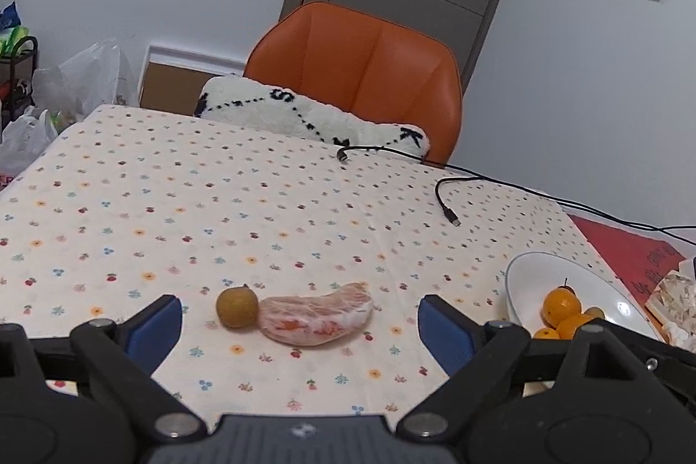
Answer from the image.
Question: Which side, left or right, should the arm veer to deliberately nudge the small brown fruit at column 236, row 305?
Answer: left

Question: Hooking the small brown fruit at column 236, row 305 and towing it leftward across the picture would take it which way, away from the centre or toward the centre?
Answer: away from the centre

